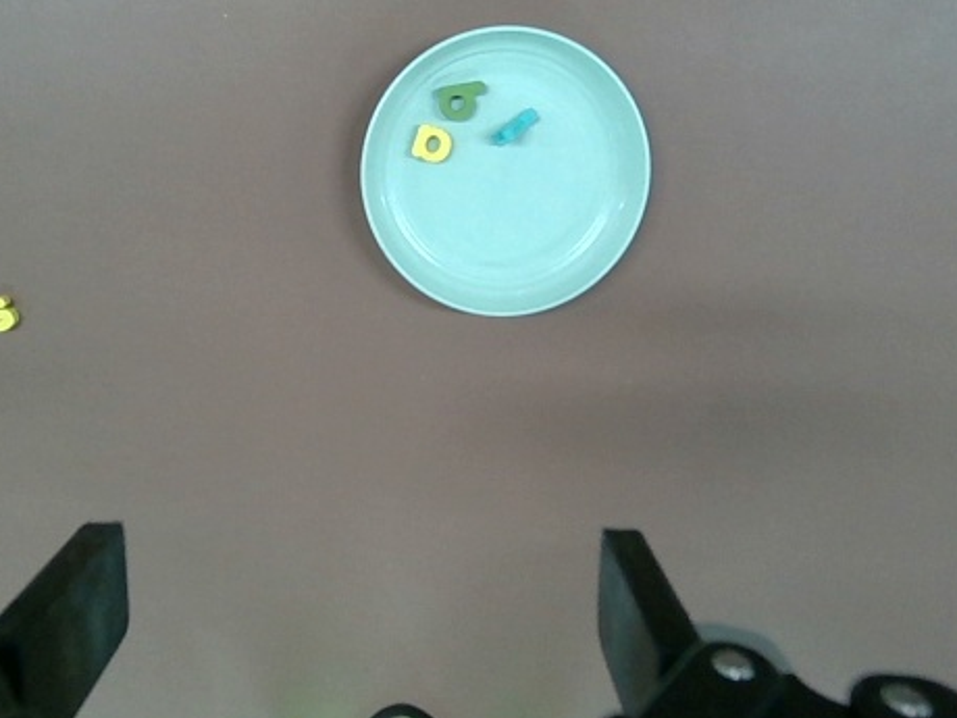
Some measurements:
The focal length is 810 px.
> Measure the width of the blue plate located at (498, 229) from the image. In cm, please.
19.8 cm
